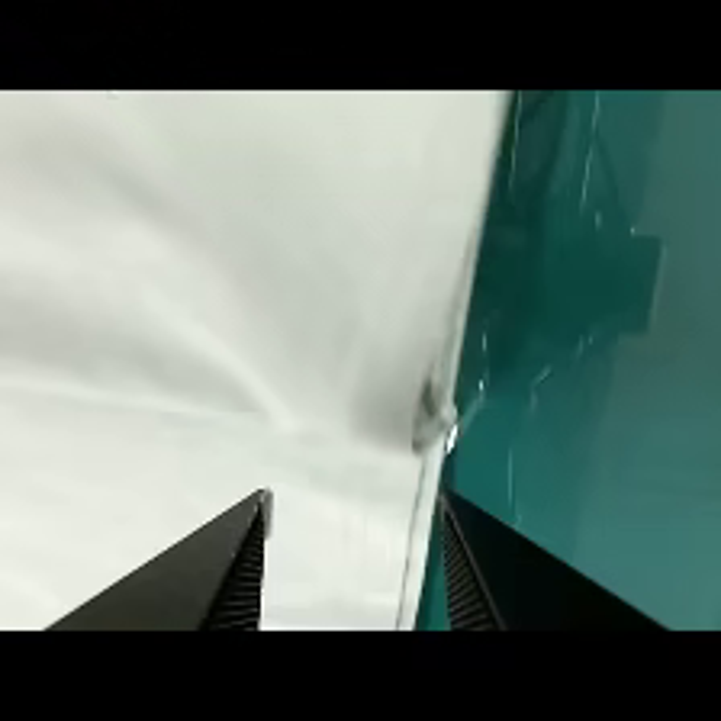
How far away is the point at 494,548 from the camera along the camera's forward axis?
5.50 inches

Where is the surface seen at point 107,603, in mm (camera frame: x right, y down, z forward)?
(-30, 30, 109)

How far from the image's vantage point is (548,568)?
0.13 metres

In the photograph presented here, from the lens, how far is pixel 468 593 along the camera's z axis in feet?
0.51

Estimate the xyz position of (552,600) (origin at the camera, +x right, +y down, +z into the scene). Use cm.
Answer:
(3.8, 3.2, 11.7)

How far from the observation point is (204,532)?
139 millimetres

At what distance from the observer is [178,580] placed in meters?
0.12

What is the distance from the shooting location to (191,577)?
11.9cm

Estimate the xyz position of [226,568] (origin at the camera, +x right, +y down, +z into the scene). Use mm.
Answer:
(-15, 29, 127)

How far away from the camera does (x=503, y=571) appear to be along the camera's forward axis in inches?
5.26

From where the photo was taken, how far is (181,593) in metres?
0.11

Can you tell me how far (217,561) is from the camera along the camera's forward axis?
126mm
